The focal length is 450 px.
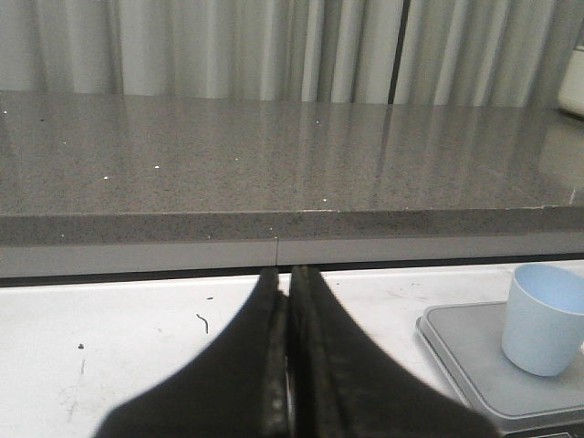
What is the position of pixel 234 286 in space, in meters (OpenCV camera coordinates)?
(-0.075, 0.113, 0.572)

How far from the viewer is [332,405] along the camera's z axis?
0.213ft

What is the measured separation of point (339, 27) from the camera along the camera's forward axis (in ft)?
3.746

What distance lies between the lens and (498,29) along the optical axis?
1.193m

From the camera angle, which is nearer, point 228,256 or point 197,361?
point 197,361

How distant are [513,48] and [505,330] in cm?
107.3

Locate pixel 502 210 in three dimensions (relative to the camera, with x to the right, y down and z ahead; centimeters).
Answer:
(28.8, 1.6, 62.0)

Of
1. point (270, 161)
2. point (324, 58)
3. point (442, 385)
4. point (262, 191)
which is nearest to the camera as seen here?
point (442, 385)

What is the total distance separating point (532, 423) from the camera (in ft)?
1.235

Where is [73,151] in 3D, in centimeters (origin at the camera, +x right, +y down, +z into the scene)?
(-34.8, -7.6, 71.5)

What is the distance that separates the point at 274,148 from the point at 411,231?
0.303 meters

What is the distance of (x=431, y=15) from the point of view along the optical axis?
116.9 centimetres

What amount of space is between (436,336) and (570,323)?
0.122 meters

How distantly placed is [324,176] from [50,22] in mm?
792

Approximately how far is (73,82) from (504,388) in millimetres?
1085

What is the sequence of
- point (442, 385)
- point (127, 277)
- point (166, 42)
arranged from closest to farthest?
point (442, 385) < point (127, 277) < point (166, 42)

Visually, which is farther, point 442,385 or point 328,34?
point 328,34

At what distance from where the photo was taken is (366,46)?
3.881ft

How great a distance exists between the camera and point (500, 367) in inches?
16.68

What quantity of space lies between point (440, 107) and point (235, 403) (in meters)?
1.287

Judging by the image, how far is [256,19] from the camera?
1.103m

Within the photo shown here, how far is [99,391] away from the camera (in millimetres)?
413

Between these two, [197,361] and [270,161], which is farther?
[270,161]
